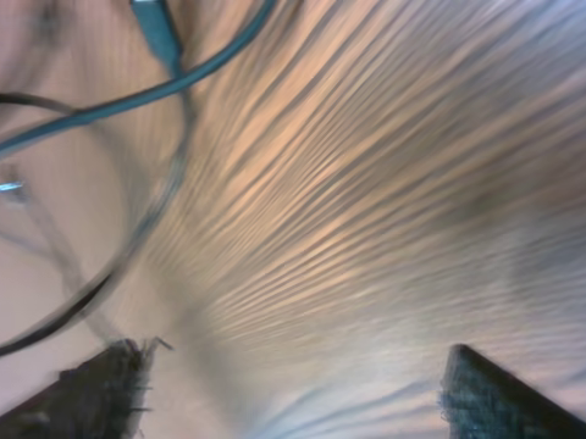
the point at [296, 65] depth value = 13.2 cm
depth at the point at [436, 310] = 14.4 cm
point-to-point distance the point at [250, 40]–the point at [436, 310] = 11.8 cm
